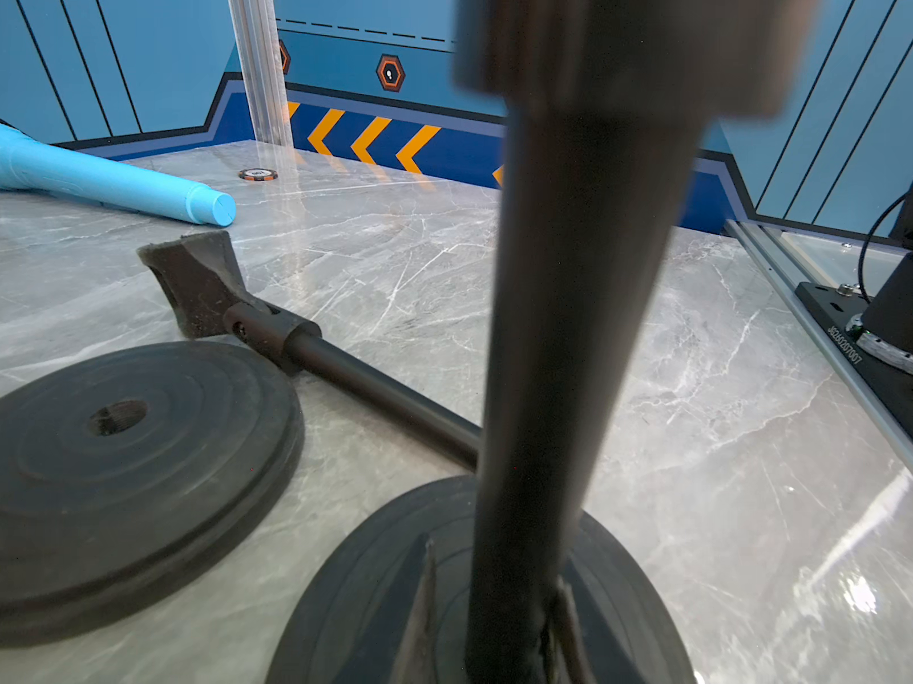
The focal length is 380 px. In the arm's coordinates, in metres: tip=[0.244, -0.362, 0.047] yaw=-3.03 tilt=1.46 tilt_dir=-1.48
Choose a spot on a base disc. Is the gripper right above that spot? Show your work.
Base disc: pixel (122, 468)
Going straight down, the gripper lands at: (474, 629)
Gap right in the picture ≈ -0.116 m
Gap up in the picture ≈ 0.028 m
Picture right, in the arm's axes = (cos(yaw), sin(yaw)) = (cos(-3.03), sin(-3.03)) = (-0.994, -0.111)
Picture up, in the arm's axes = (-sin(yaw), cos(yaw)) = (0.111, -0.994)
Move = gap right × picture right + gap up × picture up = -0.116 × (-0.994, -0.111) + 0.028 × (0.111, -0.994) = (0.118, -0.015) m
Target = tip + move = (0.244, -0.362) + (0.118, -0.015) = (0.362, -0.377) m
Distance to move = √(0.118² + (-0.015)²) = 0.119 m
Lined up (within 0.02 m)? 0.119 ≥ 0.02, so no
